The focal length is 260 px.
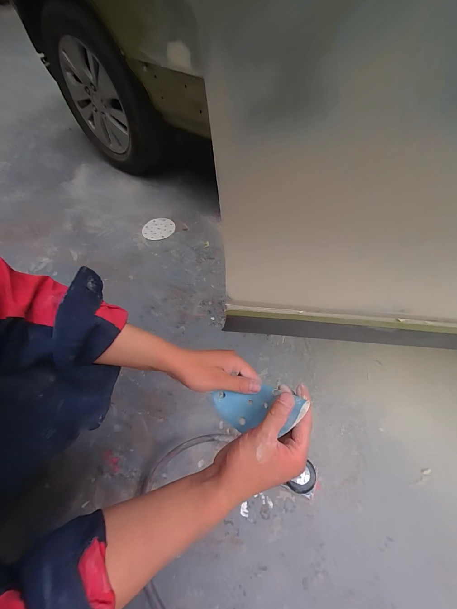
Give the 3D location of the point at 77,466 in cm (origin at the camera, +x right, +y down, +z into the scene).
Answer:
(-38.2, 40.9, 64.6)

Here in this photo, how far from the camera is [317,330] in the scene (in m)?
0.40

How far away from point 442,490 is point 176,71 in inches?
50.37

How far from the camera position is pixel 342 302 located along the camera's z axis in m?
0.27

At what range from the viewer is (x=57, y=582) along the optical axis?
247 mm

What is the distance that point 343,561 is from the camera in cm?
53.0

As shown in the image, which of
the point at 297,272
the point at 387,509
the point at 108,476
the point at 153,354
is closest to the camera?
the point at 297,272

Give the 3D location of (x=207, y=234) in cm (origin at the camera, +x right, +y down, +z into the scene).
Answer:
(-8.5, -28.9, 105.9)

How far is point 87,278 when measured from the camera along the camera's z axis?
40.0 centimetres

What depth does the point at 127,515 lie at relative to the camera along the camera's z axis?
0.29 m

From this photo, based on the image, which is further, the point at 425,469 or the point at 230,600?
the point at 425,469

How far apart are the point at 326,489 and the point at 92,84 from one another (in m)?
1.65

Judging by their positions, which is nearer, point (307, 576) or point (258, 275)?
point (258, 275)

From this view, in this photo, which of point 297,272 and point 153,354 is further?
point 153,354

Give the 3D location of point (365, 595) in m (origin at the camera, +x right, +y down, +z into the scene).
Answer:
(0.269, 0.570, 0.502)

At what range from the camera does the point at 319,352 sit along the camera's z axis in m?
0.77

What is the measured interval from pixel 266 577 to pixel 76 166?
6.097ft

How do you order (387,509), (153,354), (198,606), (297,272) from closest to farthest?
(297,272)
(153,354)
(198,606)
(387,509)

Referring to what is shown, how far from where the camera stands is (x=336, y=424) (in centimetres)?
66.3

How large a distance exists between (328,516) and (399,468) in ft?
0.69

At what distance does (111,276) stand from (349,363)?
91.2cm

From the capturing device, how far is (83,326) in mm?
342

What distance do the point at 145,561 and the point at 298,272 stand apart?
33.3 centimetres
